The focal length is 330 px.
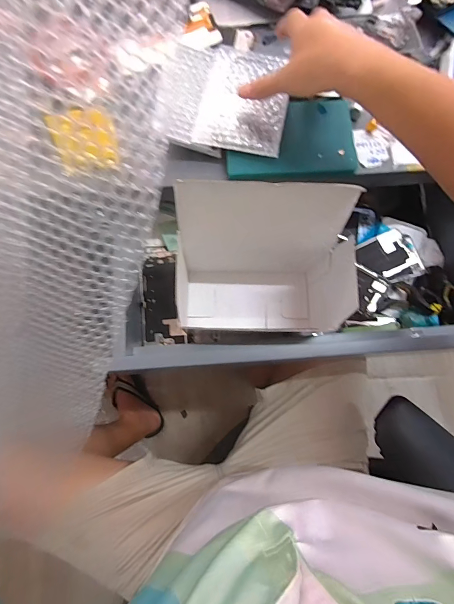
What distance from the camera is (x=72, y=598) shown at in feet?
3.153

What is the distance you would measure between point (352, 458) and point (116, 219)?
519mm

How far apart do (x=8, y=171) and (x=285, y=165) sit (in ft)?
1.009

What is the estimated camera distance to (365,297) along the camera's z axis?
0.532m

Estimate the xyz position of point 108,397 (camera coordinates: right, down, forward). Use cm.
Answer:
(-36.3, 29.1, 99.6)

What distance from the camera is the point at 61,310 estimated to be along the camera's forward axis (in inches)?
11.83

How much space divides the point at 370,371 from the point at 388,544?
3.016 ft

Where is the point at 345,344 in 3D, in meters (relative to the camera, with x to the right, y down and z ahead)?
(0.160, 0.057, 0.453)

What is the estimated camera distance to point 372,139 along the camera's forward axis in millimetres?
446

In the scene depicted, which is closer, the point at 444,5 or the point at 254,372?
the point at 444,5

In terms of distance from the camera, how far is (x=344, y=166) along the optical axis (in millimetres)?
421

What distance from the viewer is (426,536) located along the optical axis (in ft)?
0.766

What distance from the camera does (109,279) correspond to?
27.7cm

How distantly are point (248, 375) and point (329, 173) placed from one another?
2.535 ft

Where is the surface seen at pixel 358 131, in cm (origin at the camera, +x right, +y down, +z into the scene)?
(17.9, -23.4, 45.0)

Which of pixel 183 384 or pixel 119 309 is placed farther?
pixel 183 384

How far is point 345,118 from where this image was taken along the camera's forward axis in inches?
17.22

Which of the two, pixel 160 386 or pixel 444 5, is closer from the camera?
pixel 444 5

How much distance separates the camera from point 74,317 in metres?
0.306

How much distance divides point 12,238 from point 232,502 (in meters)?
0.390

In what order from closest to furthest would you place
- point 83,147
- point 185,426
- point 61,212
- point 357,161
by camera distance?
point 83,147, point 61,212, point 357,161, point 185,426

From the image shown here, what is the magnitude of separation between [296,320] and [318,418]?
0.547ft

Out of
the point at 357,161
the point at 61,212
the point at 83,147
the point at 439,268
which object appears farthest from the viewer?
the point at 439,268
